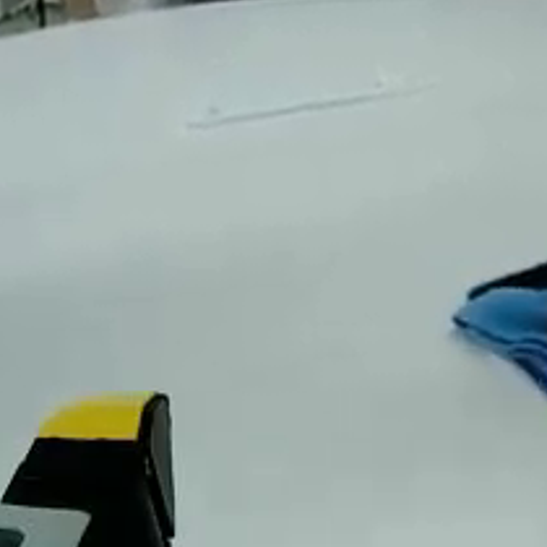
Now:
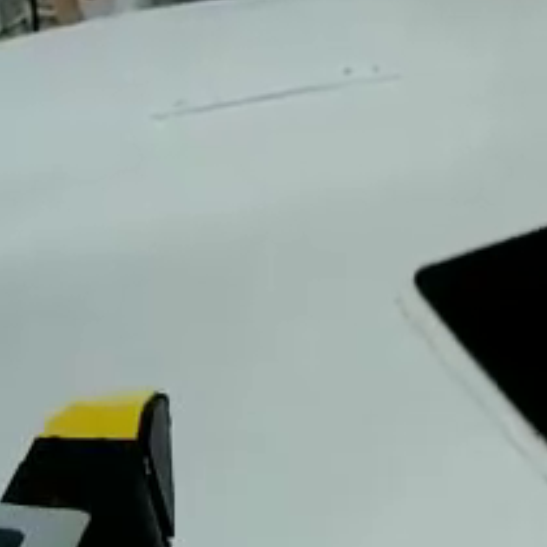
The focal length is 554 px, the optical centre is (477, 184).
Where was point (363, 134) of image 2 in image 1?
[395, 150]
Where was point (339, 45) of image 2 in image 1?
[362, 55]
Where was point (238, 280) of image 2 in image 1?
[290, 295]
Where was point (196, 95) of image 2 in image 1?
[224, 102]
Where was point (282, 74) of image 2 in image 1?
[309, 84]
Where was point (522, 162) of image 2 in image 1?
out of view
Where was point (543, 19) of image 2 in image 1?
out of view
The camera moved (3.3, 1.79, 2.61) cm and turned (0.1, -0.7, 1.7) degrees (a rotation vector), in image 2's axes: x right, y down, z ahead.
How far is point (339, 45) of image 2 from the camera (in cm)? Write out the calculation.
Match in image 1: (362, 55)
Lens distortion: too large to triangulate
Estimated depth ~ 75.2 cm
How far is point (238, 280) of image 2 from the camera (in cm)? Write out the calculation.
Match in image 1: (290, 295)
Lens distortion: too large to triangulate
Estimated depth ~ 31.7 cm
